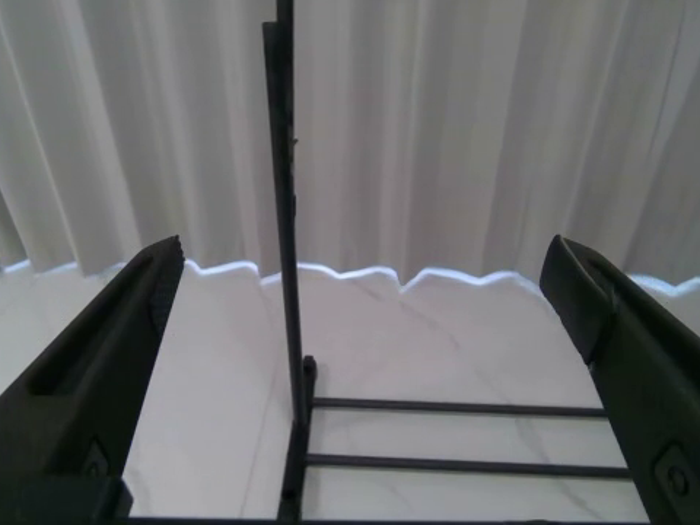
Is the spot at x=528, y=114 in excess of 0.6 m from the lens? yep
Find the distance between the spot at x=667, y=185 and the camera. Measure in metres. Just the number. 1.26
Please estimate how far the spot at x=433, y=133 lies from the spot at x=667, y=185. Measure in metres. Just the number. 0.62
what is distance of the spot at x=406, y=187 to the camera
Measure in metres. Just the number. 1.30
